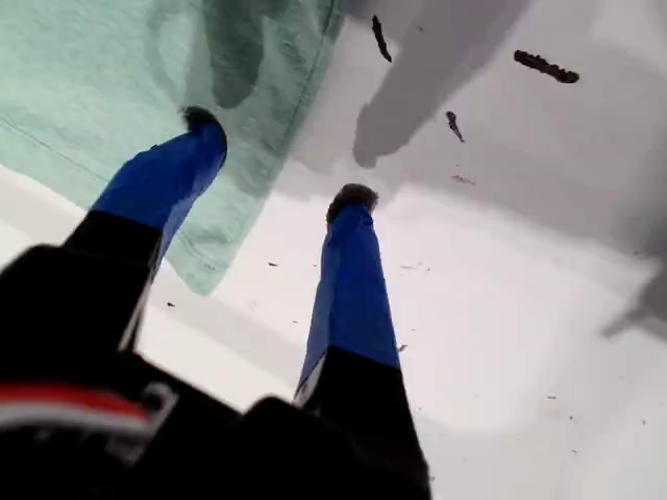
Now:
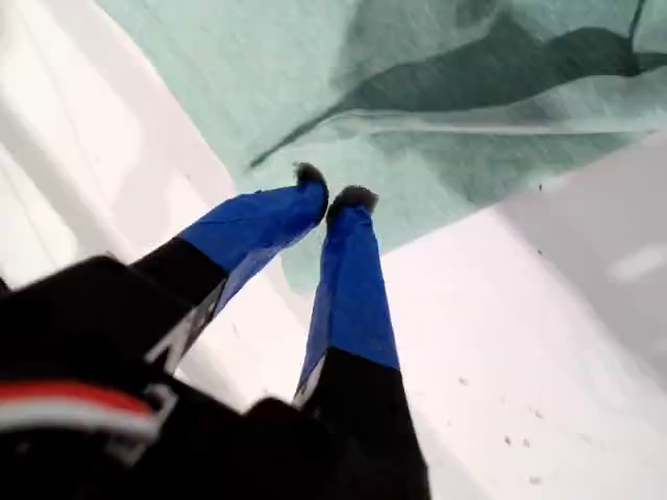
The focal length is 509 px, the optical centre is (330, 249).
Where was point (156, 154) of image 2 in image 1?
out of view
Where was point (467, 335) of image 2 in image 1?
[269, 249]
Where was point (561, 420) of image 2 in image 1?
[406, 299]
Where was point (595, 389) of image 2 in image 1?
[409, 243]
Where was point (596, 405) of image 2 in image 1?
[423, 263]
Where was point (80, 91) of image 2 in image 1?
out of view
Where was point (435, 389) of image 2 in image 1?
[289, 327]
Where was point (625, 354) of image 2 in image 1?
[405, 182]
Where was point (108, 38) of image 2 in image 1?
out of view
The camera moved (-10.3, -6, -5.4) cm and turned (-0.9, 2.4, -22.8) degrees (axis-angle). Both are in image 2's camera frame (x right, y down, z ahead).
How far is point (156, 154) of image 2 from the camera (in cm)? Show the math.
Same point in image 1: out of view, so can't triangulate
Depth ≈ 34.7 cm
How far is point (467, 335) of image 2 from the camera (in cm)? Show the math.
Same point in image 1: (269, 249)
Lens distortion: small
With the camera's turn undone = (269, 249) rotated by (0.9, -2.4, 22.8) degrees = (254, 213)
Shift in x = 254 - 467 = -213 px
Pixels from centre = 254 - 330 = -76 px
Depth = (focal length · move right - pixels from centre · move ahead) / shift = (509 · (-10.3) - (-76) · (-5.4)) / (-213) = (-5242.7 - 410.4) / (-213) = -5653.1 / (-213) = 26.5 cm
